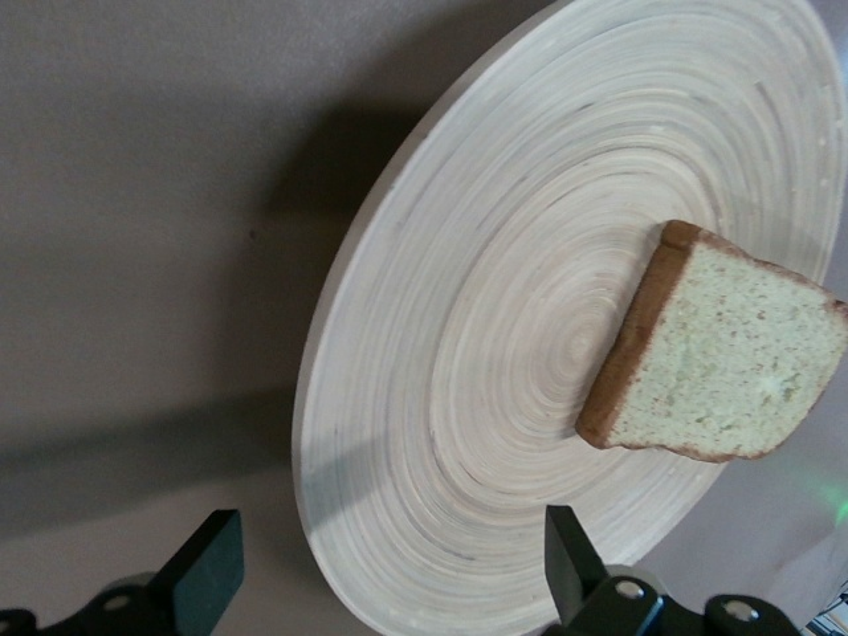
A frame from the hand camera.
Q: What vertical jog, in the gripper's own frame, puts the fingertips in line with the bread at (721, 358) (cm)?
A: 3.6 centimeters up
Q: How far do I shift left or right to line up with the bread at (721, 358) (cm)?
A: 16.0 centimeters to the right
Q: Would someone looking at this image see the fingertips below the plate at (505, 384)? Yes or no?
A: yes
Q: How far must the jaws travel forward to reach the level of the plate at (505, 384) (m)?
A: approximately 0.067 meters
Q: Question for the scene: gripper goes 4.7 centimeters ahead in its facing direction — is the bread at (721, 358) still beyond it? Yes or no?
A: yes
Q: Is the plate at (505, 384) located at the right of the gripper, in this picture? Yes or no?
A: yes
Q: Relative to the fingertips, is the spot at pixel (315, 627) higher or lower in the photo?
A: lower
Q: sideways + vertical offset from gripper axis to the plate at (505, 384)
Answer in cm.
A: 4.4 centimeters to the right; 2.9 centimeters up
